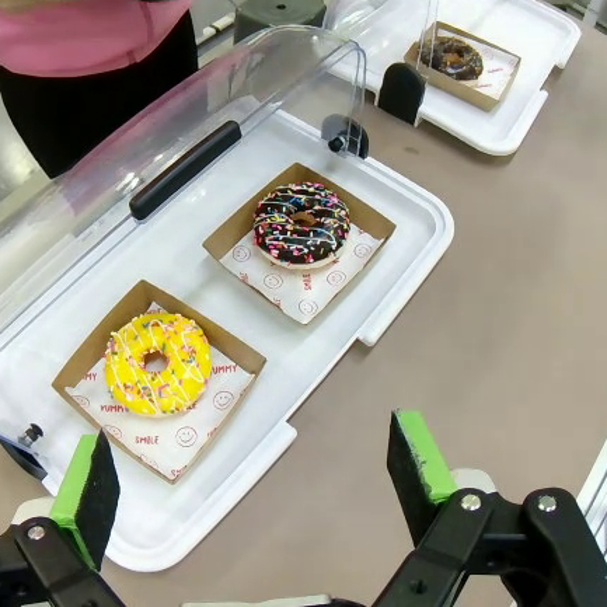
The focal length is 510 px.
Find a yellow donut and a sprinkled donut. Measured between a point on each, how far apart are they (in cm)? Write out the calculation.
Yellow donut: at (150, 393), depth ≈ 40.9 cm
Sprinkled donut: at (300, 227), depth ≈ 47.1 cm
Offset in the image plane ≈ 19.4 cm
Depth offset = 47.1 - 40.9 = 6.2 cm
Total distance = sqrt(offset in the image plane^2 + depth offset^2) = sqrt(19.4^2 + 6.2^2) = 20.4 cm
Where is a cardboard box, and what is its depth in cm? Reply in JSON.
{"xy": [484, 94], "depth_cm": 56.5}
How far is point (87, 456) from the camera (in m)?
0.119
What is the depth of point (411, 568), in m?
0.071
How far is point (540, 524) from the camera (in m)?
0.078
